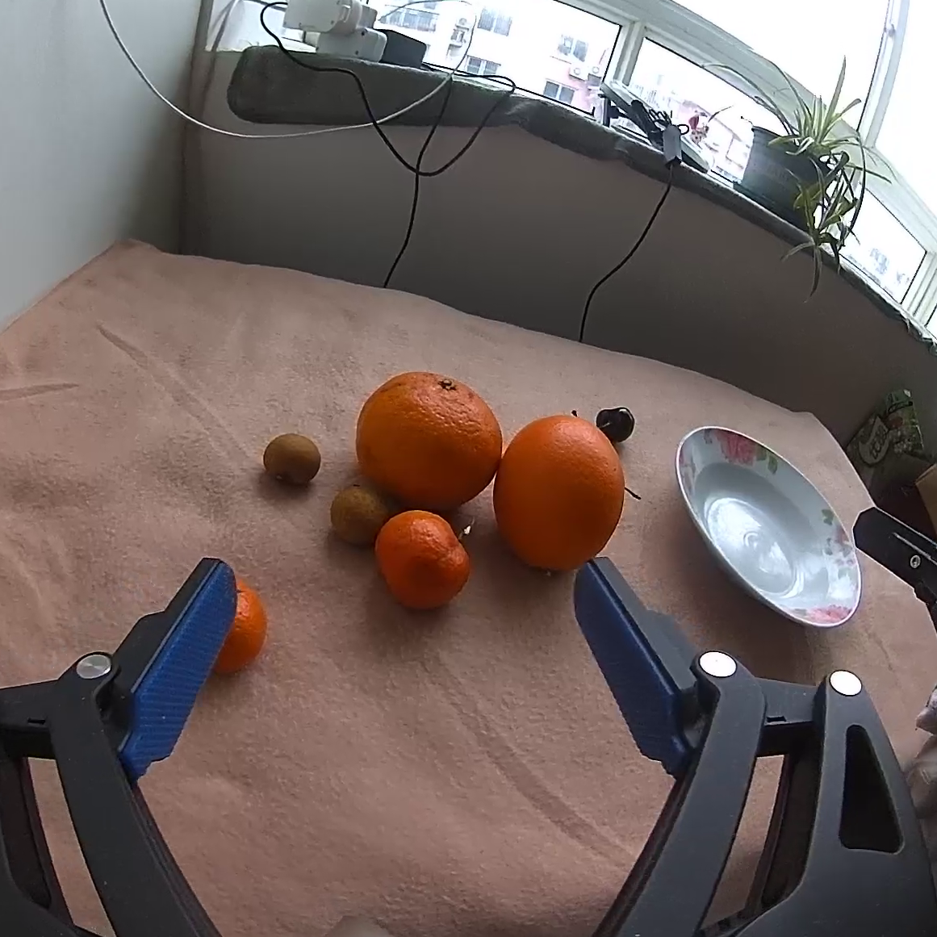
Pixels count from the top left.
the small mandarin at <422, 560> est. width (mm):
35
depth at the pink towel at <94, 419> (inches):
9.4
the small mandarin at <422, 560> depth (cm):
18.8
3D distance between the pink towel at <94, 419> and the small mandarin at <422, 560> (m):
0.197
